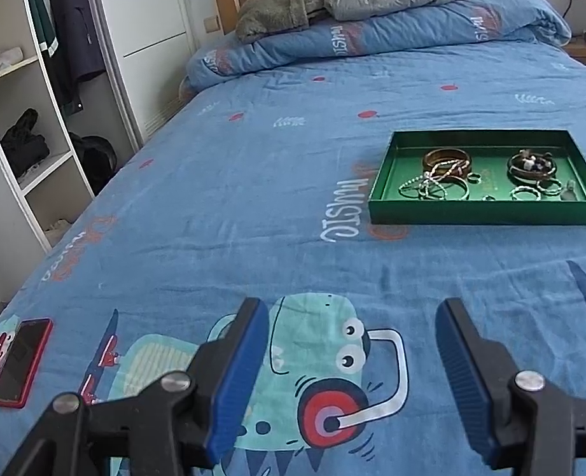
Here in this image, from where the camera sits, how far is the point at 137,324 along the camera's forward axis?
0.458m

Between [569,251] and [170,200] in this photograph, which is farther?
[170,200]

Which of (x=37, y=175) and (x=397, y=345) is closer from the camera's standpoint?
(x=397, y=345)

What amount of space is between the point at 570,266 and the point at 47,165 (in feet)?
4.814

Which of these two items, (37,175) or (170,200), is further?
(37,175)

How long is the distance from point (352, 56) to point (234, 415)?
1480mm

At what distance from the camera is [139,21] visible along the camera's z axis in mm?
1482

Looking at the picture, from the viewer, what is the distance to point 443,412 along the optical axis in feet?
0.912

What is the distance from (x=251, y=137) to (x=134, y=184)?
0.290 meters

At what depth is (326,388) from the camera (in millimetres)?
329

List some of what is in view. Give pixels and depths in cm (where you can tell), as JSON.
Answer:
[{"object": "green tray", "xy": [486, 214], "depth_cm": 41.5}, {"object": "beaded chain", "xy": [432, 182]}, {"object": "red phone", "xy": [21, 363]}, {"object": "open wardrobe", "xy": [15, 42]}]

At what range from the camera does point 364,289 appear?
0.405 meters

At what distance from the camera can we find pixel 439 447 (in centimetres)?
25.5

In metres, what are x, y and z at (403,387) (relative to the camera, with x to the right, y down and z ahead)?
(0.090, 0.130, 0.308)

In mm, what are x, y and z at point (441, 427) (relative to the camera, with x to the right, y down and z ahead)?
(111, 154, 267)

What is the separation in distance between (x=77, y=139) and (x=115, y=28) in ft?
1.560

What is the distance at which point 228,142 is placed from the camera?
2.821ft

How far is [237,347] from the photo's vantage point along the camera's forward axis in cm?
9.7
